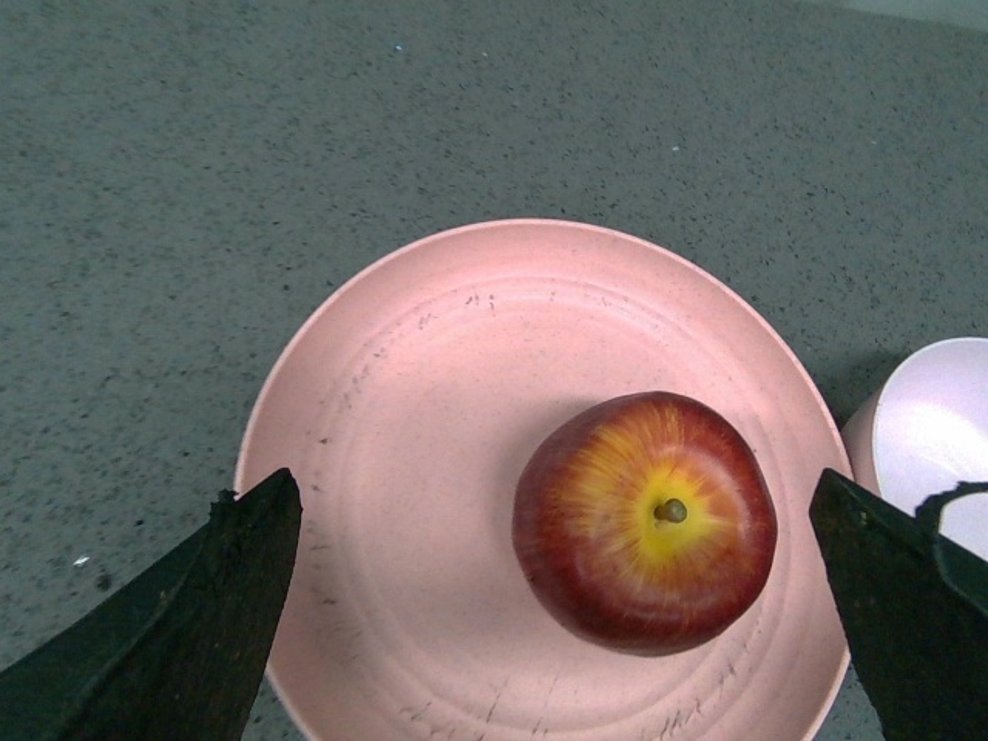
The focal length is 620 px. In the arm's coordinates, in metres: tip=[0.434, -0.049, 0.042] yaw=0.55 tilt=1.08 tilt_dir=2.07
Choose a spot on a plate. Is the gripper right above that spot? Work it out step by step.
Plate: at (409, 400)
Going straight down, the gripper lands at: (477, 634)
Gap right in the picture ≈ -0.031 m
Gap up in the picture ≈ 0.083 m
Picture right, in the arm's axes = (cos(yaw), sin(yaw)) = (cos(0.55), sin(0.55)) = (0.853, 0.523)
Picture up, in the arm's axes = (-sin(yaw), cos(yaw)) = (-0.523, 0.853)
Move = gap right × picture right + gap up × picture up = -0.031 × (0.853, 0.523) + 0.083 × (-0.523, 0.853) = (-0.070, 0.055) m
Goal = tip + move = (0.434, -0.049) + (-0.070, 0.055) = (0.364, 0.006) m
Length of the move = √((-0.070)² + 0.055²) = 0.089 m
Lined up (within 0.02 m)? 0.089 ≥ 0.02, so no
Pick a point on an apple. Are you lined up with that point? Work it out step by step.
Apple: at (646, 528)
Going straight down, the gripper lands at: (477, 634)
Gap right in the picture ≈ 0.039 m
Gap up in the picture ≈ 0.017 m
Picture right, in the arm's axes = (cos(yaw), sin(yaw)) = (cos(0.55), sin(0.55)) = (0.853, 0.523)
Picture up, in the arm's axes = (-sin(yaw), cos(yaw)) = (-0.523, 0.853)
Move = gap right × picture right + gap up × picture up = 0.039 × (0.853, 0.523) + 0.017 × (-0.523, 0.853) = (0.024, 0.035) m
Goal = tip + move = (0.434, -0.049) + (0.024, 0.035) = (0.458, -0.014) m
Length of the move = √(0.024² + 0.035²) = 0.042 m
Lined up (within 0.02 m)? 0.042 ≥ 0.02, so no
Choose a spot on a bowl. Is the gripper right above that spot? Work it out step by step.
Bowl: at (917, 436)
Going straight down, the gripper lands at: (477, 634)
Gap right in the picture ≈ 0.196 m
Gap up in the picture ≈ 0.089 m
Picture right, in the arm's axes = (cos(yaw), sin(yaw)) = (cos(0.55), sin(0.55)) = (0.853, 0.523)
Picture up, in the arm's axes = (-sin(yaw), cos(yaw)) = (-0.523, 0.853)
Move = gap right × picture right + gap up × picture up = 0.196 × (0.853, 0.523) + 0.089 × (-0.523, 0.853) = (0.121, 0.178) m
Goal = tip + move = (0.434, -0.049) + (0.121, 0.178) = (0.555, 0.129) m
Length of the move = √(0.121² + 0.178²) = 0.215 m
Lined up (within 0.02 m)? 0.215 ≥ 0.02, so no
